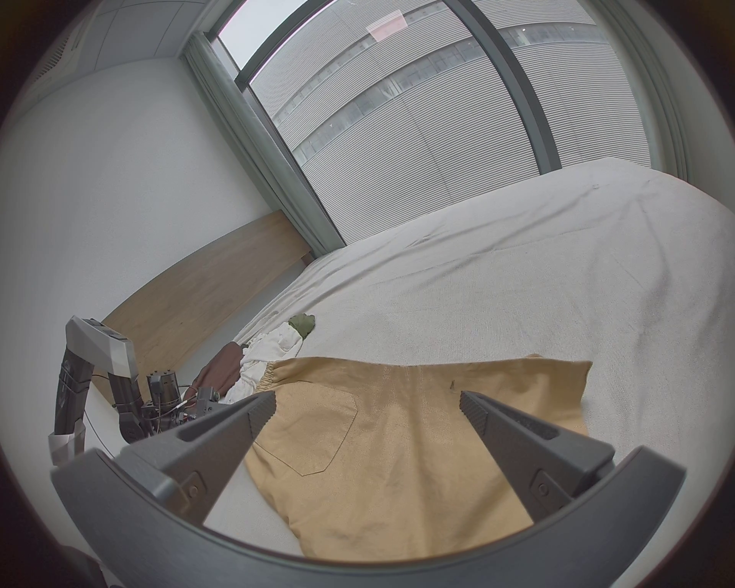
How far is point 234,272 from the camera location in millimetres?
986

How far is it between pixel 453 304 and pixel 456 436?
0.218 m

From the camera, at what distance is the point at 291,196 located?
120.6 centimetres

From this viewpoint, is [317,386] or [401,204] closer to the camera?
[317,386]

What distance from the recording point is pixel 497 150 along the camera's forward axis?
774 mm

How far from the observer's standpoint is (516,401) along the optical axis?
0.125 metres

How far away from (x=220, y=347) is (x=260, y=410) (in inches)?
41.89

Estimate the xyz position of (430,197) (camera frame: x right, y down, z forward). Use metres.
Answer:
(0.370, -0.566, 1.046)

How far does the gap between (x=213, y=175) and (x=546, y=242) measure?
5.501 feet

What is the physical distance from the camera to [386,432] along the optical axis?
0.200 metres

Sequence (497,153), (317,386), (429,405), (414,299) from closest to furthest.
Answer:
(429,405) < (317,386) < (414,299) < (497,153)

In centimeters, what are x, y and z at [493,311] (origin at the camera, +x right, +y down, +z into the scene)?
(18.5, 2.3, 26.0)

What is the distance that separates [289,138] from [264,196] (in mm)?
465

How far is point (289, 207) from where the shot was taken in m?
1.272

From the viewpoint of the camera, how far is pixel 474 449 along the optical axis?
127 mm

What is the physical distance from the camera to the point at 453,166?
35.75 inches

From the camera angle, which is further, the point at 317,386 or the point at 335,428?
the point at 317,386

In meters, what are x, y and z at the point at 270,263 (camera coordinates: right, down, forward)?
(-0.611, -0.200, 1.179)

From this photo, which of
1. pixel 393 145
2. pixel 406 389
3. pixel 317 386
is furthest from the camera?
pixel 393 145

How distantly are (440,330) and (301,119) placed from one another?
1.515 meters

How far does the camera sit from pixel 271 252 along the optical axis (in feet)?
3.936

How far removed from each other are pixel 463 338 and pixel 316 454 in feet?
0.798

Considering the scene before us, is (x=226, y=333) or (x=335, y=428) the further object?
(x=226, y=333)
